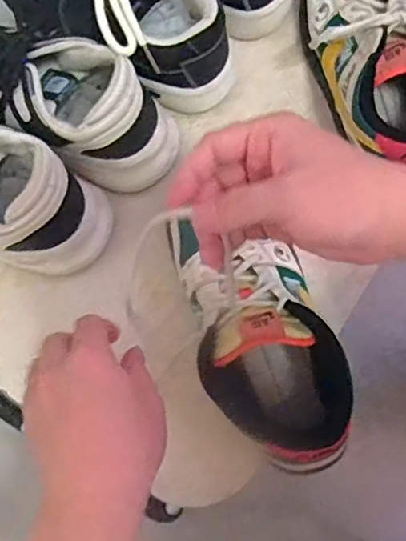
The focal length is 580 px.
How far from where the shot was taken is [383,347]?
775mm

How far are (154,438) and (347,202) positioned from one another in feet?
0.566

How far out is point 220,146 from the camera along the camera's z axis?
1.099 ft

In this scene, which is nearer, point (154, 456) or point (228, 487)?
point (154, 456)

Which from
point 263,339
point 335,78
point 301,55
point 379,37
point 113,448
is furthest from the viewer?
point 301,55

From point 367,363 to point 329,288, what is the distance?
285 mm

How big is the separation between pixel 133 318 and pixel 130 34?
247 mm

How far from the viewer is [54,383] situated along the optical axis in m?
0.345

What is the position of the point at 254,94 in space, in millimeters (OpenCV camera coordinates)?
(52, -177, 589)

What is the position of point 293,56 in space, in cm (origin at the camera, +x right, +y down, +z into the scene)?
(9.3, -21.9, 60.1)

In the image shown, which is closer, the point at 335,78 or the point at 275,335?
the point at 275,335

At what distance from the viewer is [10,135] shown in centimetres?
49.4

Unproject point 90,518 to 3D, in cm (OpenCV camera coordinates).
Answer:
(-5.6, 12.4, 28.7)

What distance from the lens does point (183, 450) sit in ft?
1.660

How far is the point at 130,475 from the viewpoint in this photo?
1.007ft

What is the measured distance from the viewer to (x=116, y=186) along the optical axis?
550 millimetres

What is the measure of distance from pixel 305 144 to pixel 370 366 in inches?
21.24

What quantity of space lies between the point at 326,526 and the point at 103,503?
53.9 centimetres

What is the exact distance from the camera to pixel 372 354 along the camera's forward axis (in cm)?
77.8

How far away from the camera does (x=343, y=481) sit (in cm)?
75.3

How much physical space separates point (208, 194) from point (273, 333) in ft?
0.406

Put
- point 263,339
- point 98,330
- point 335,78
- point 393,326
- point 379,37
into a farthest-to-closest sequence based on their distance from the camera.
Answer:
point 393,326, point 335,78, point 379,37, point 263,339, point 98,330

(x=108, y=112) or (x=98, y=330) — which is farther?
(x=108, y=112)
